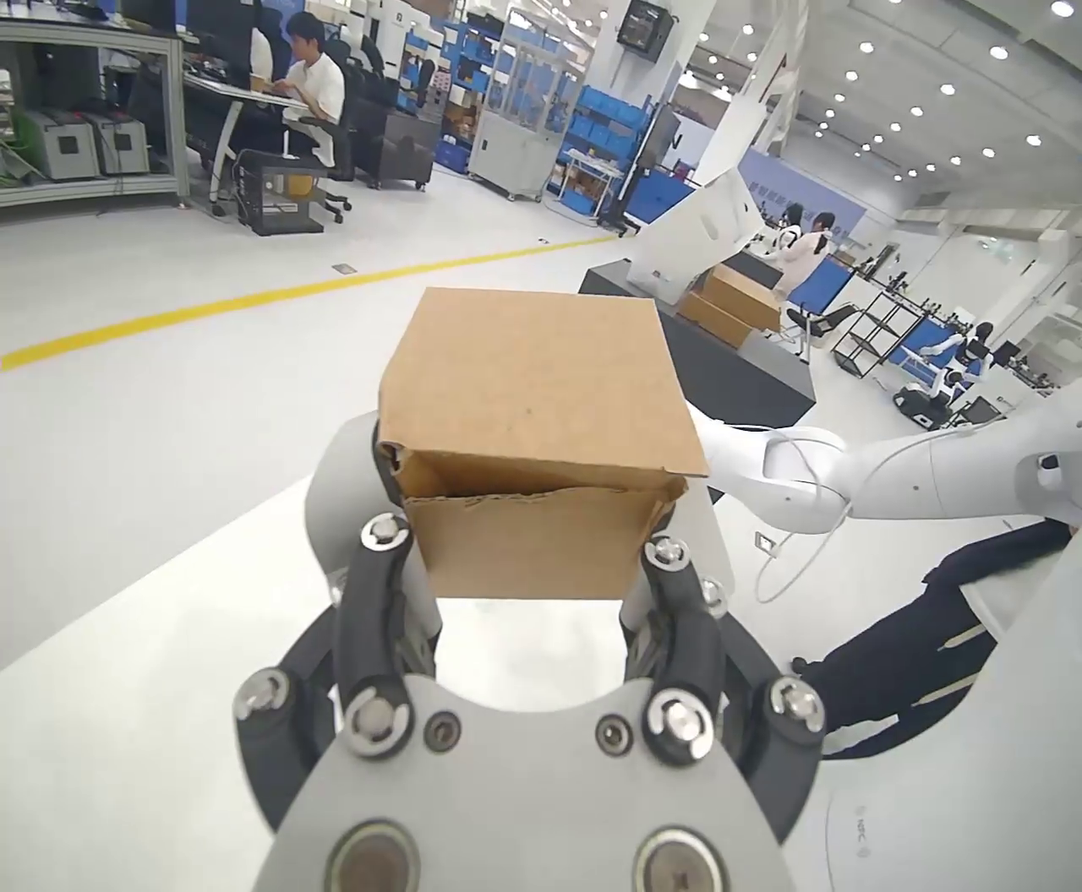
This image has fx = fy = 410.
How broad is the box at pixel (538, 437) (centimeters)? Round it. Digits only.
8

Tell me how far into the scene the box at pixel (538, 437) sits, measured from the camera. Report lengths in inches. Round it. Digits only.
4

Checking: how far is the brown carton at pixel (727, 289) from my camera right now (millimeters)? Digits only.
1118

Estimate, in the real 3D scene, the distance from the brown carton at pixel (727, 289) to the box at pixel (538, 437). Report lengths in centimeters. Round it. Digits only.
125

